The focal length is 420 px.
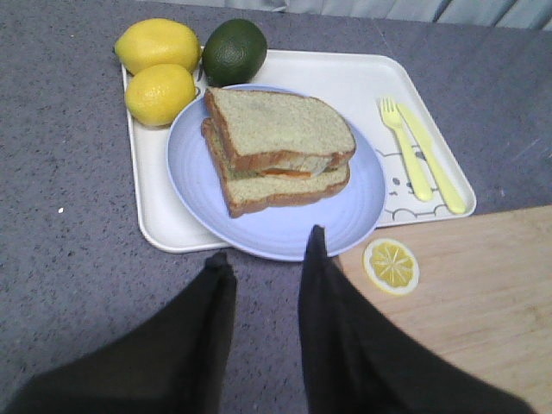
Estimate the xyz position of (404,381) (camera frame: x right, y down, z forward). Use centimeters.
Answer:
(1.9, 2.9, 6.3)

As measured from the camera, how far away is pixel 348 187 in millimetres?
451

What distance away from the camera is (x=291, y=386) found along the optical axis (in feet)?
1.123

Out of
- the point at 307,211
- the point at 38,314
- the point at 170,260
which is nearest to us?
the point at 38,314

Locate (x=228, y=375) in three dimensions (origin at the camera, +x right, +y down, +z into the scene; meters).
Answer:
(-0.038, 0.147, 0.334)

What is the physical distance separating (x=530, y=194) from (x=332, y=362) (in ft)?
1.811

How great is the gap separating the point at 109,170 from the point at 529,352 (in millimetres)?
430

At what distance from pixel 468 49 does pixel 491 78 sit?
6.8 cm

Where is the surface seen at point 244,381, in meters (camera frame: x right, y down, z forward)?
(-0.025, 0.153, 0.335)

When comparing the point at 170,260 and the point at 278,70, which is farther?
the point at 278,70

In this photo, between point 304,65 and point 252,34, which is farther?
point 304,65

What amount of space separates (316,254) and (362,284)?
0.932 feet

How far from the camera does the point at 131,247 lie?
0.369 meters

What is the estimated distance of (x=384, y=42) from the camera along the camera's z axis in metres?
0.647

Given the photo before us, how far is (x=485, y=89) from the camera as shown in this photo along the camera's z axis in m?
0.649

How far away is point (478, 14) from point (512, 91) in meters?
0.163

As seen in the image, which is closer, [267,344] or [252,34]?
[267,344]

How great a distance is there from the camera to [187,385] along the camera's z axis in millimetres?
63

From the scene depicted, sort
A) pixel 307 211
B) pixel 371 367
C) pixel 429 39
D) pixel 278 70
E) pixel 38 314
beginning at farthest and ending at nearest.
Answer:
pixel 429 39 > pixel 278 70 > pixel 307 211 > pixel 38 314 > pixel 371 367

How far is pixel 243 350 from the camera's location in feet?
1.140

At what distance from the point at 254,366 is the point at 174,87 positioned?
266mm

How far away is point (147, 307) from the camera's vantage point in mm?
343

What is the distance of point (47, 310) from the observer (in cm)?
32.4
